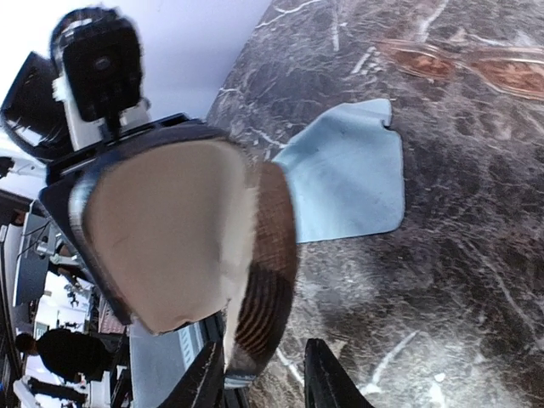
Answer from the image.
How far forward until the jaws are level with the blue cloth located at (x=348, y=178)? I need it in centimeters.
14.8
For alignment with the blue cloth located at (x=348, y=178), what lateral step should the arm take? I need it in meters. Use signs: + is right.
+0.066
